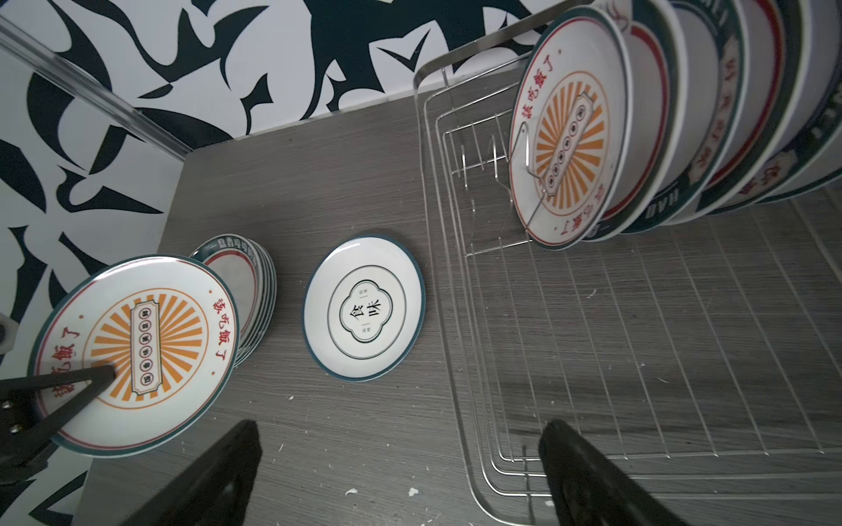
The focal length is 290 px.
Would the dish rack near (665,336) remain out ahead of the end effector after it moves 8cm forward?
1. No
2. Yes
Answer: 2.
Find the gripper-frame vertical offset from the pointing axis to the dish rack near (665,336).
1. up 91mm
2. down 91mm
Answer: 2.
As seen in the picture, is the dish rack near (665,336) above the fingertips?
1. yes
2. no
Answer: 1.
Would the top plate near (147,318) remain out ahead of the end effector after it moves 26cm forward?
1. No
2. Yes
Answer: 1.
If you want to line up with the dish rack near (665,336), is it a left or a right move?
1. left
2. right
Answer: 2.
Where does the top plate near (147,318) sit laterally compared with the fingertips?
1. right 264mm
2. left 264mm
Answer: 2.
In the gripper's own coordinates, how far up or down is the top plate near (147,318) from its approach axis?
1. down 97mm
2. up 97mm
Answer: 1.
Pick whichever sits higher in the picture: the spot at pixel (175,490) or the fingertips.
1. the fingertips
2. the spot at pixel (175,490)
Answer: 1.
